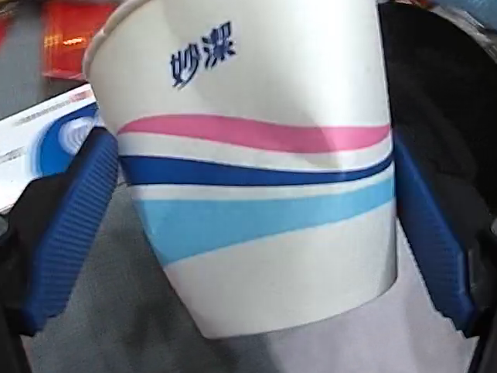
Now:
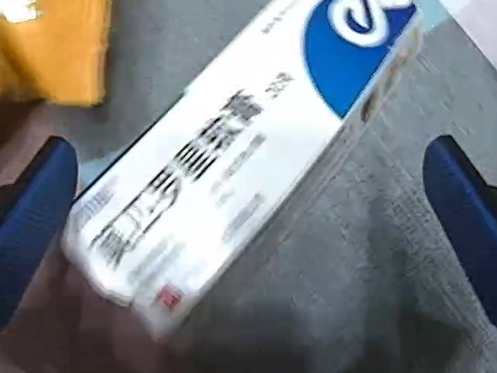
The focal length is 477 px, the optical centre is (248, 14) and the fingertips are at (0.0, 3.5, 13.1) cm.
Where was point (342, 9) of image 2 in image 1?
[74, 125]
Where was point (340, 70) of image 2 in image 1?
[54, 160]
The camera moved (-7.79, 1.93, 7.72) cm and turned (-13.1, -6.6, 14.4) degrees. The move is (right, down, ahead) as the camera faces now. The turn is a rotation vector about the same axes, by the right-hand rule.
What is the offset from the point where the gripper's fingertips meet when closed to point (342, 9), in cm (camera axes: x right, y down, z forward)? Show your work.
Same point in image 1: (74, 125)
Lens distortion: too large to triangulate
Depth by eye ~ 15.1 cm
Right of the camera = (x - centre x) * depth / focal length = (342 - 248) * 15.1 / 477 = 3.0 cm
Down from the camera = (y - centre y) * depth / focal length = (9 - 14) * 15.1 / 477 = -0.2 cm
Offset = (right, down, depth) - fingertips = (3.0, -0.2, 15.1) - (0.0, 3.5, 13.1) = (3.0, -3.7, 2.0) cm
Between the fingers? no
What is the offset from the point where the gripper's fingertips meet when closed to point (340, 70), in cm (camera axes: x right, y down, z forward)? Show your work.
Same point in image 1: (54, 160)
Lens distortion: too large to triangulate
Depth by eye ~ 13.8 cm
Right of the camera = (x - centre x) * depth / focal length = (340 - 248) * 13.8 / 477 = 2.7 cm
Down from the camera = (y - centre y) * depth / focal length = (70 - 14) * 13.8 / 477 = 1.6 cm
Offset = (right, down, depth) - fingertips = (2.7, 1.6, 13.8) - (0.0, 3.5, 13.1) = (2.7, -1.9, 0.7) cm
Between the fingers? maybe
